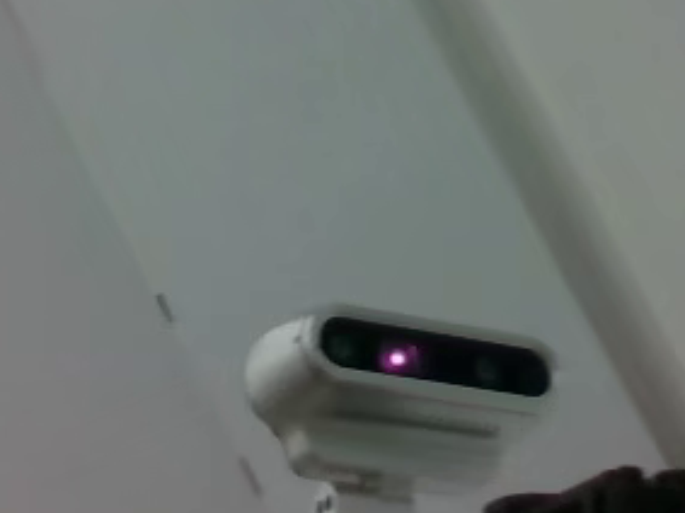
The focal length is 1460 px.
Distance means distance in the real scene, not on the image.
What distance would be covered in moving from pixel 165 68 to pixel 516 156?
0.362 m

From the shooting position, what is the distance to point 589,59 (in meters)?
1.196

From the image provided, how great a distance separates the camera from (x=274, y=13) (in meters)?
1.454

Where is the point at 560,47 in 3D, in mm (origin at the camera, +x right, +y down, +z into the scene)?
(187, -179, 1242)

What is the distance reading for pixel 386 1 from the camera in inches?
56.67

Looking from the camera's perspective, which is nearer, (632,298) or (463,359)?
(463,359)

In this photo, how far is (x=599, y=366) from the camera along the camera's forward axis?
1404mm

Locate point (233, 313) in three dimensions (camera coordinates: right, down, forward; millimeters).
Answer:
(-107, 56, 1454)

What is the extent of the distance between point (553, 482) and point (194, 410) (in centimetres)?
35.5

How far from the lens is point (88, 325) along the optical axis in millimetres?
1466

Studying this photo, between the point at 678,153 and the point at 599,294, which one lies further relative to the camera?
the point at 599,294

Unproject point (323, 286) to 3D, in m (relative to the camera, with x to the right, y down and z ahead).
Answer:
(-0.019, 0.030, 1.443)

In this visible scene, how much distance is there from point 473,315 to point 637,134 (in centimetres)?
30.9

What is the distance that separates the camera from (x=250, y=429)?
1454mm

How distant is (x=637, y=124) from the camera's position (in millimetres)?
1174

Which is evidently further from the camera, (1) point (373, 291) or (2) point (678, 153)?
(1) point (373, 291)

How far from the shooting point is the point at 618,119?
1203mm

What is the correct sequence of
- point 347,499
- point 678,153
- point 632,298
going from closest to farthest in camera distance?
point 347,499
point 678,153
point 632,298

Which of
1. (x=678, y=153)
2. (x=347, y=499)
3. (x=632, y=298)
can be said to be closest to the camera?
(x=347, y=499)

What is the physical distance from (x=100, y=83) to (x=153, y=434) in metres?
0.354

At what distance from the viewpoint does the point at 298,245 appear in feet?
4.745

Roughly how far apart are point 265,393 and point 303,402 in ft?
0.039

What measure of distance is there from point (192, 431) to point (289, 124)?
31.7 cm
